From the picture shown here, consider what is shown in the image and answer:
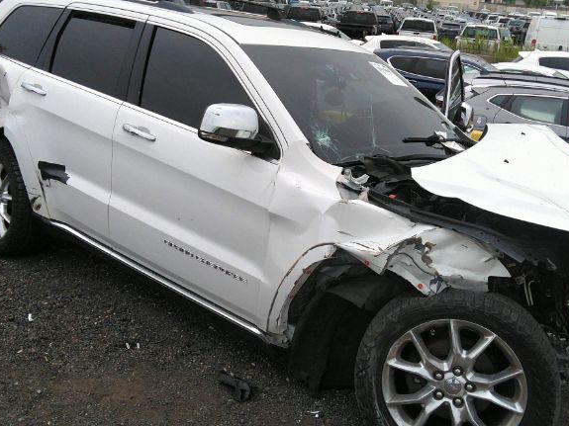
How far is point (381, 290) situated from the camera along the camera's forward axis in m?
2.94

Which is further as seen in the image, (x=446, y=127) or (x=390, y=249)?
(x=446, y=127)

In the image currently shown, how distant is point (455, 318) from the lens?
269cm

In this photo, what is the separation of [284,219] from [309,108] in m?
0.68

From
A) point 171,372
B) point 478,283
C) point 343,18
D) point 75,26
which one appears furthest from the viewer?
point 343,18

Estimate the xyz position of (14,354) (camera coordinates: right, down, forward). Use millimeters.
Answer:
(-1477, 774, 3576)

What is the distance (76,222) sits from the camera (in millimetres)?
4096

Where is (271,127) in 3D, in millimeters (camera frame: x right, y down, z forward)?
(-63, -420, 3202)

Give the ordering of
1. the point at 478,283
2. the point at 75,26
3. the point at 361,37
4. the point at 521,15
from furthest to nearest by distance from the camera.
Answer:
the point at 521,15
the point at 361,37
the point at 75,26
the point at 478,283

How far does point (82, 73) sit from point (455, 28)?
3908cm

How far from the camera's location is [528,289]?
2.86 m

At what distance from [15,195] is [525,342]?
3.33 metres

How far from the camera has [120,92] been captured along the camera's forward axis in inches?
151

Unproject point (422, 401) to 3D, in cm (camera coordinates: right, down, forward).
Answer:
(61, 83, 283)

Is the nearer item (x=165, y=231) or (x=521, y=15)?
(x=165, y=231)

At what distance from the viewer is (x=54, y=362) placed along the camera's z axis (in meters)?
3.54

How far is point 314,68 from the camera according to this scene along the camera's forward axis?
3.68 m

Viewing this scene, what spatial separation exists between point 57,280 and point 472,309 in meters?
2.96

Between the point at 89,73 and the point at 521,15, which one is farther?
the point at 521,15

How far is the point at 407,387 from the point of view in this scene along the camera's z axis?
297cm

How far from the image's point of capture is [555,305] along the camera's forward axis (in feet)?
9.55

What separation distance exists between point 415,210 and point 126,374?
179cm

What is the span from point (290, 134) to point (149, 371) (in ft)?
4.90
